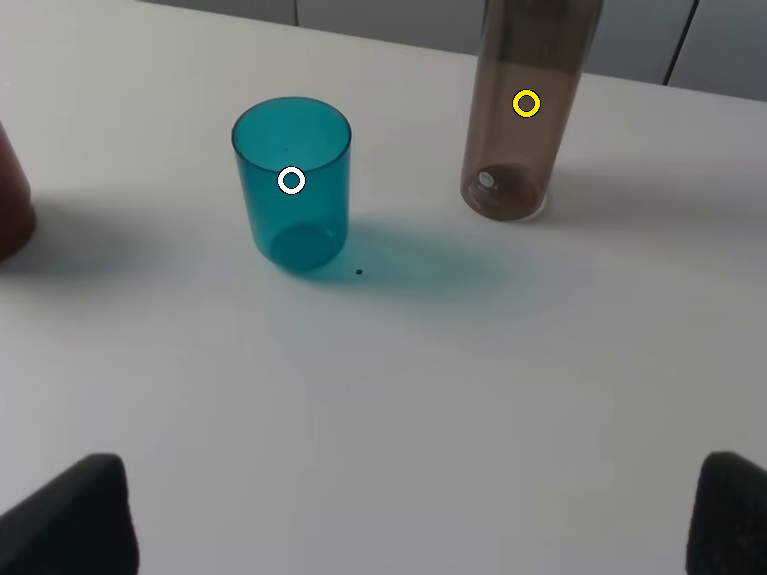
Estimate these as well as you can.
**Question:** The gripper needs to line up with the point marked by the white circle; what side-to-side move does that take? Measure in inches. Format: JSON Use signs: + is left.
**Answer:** {"left_in": 1.8}

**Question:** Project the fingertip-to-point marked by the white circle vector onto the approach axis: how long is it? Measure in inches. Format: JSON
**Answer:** {"result_in": 12.0}

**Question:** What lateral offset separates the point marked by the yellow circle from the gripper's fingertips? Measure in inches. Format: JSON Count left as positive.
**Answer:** {"left_in": -3.7}

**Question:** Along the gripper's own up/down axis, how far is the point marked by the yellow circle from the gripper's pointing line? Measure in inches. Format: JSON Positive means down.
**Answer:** {"down_in": -0.2}

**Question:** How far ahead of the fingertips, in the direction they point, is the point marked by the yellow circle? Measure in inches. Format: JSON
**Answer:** {"result_in": 13.9}

